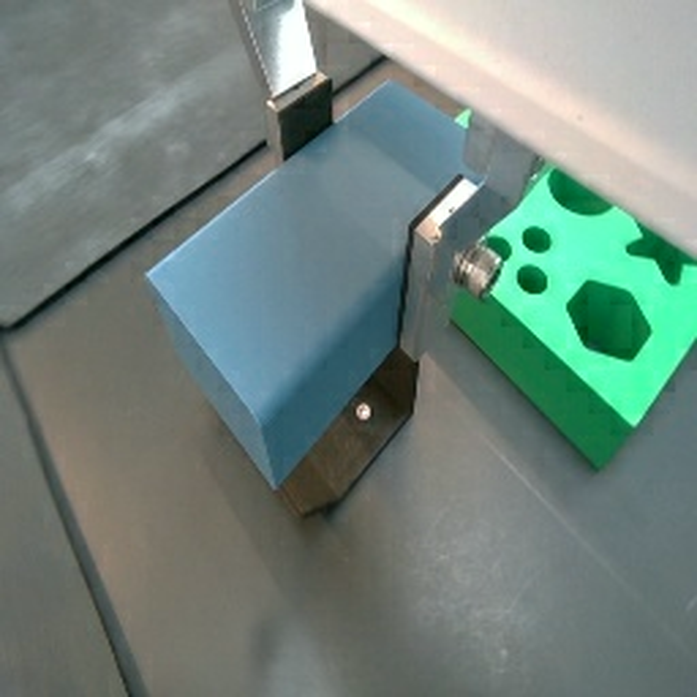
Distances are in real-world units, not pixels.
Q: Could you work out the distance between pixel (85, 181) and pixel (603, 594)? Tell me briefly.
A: Somewhere around 487 mm.
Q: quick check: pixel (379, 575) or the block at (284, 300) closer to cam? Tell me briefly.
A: I'd say the block at (284, 300).
